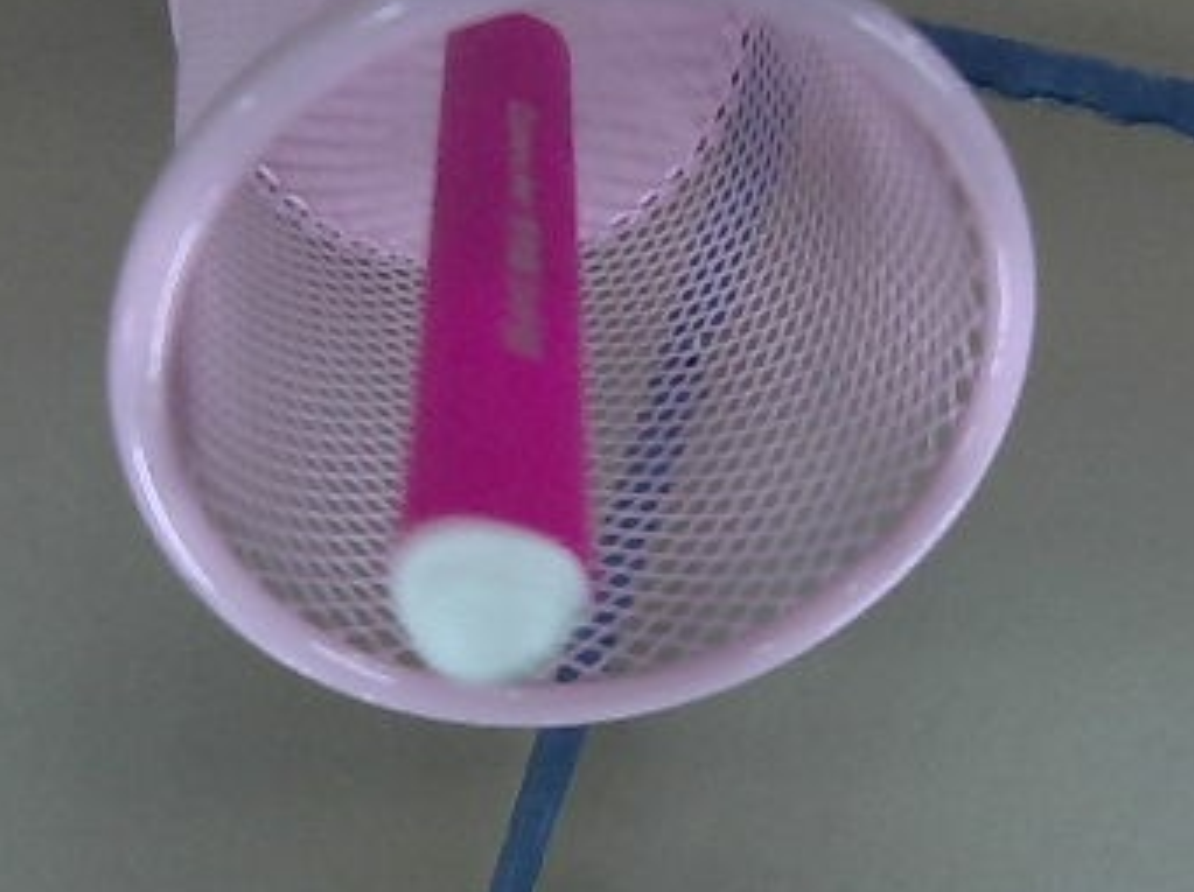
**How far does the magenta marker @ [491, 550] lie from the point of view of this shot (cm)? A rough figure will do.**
13 cm

